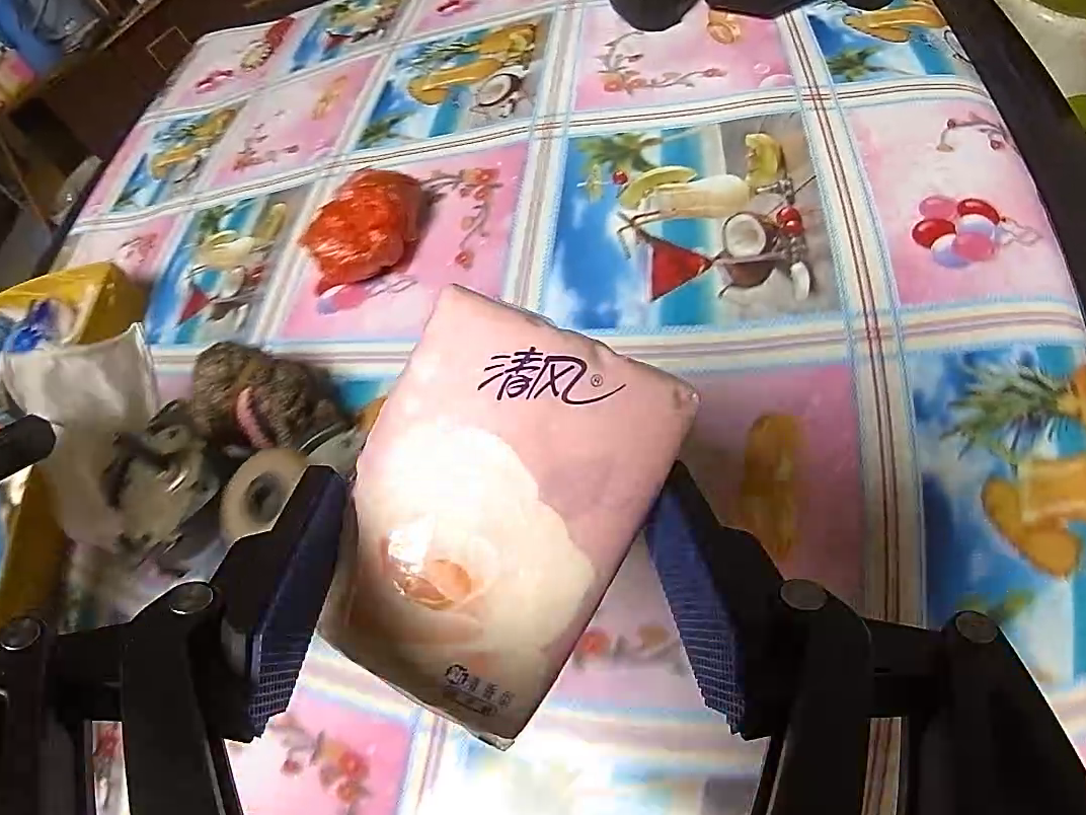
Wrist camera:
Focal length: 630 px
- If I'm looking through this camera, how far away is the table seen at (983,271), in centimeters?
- 19.8 centimeters
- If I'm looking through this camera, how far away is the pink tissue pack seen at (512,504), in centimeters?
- 10.4 centimeters
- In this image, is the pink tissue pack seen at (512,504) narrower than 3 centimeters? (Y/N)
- N
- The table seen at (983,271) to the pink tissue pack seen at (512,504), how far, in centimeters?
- 22.2 centimeters
